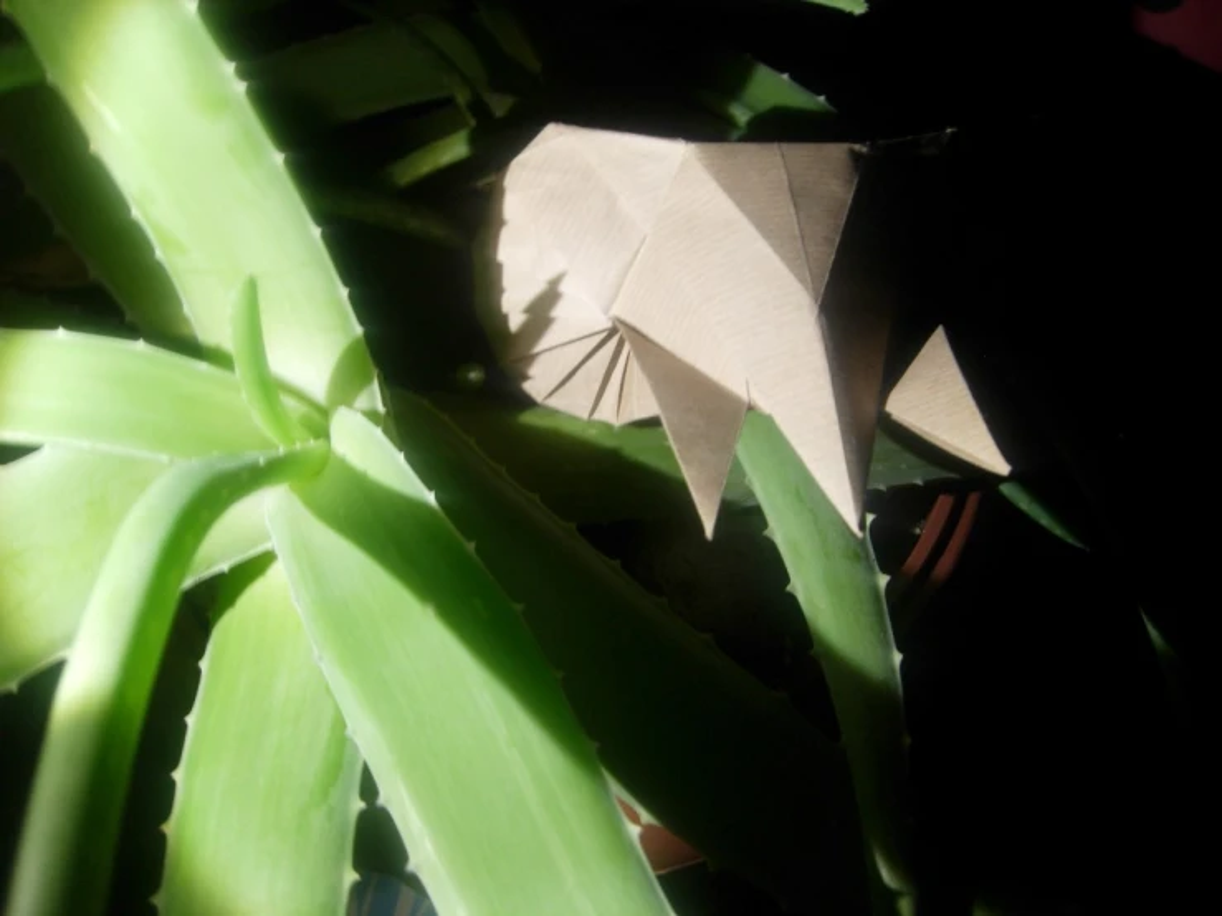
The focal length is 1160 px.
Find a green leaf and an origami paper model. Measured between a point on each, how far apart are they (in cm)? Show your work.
Green leaf: pixel (658, 691), depth: about 30.5 cm
Origami paper model: pixel (685, 296), depth: about 28.1 cm
Offset across the image: about 10.1 cm
Depth offset = 30.5 - 28.1 = 2.4 cm
Distance = sqrt(offset across the image^2 + depth offset^2) = sqrt(10.1^2 + 2.4^2) = 10.4 cm
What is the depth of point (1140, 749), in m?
0.38
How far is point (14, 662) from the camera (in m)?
0.26
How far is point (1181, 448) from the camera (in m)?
0.38
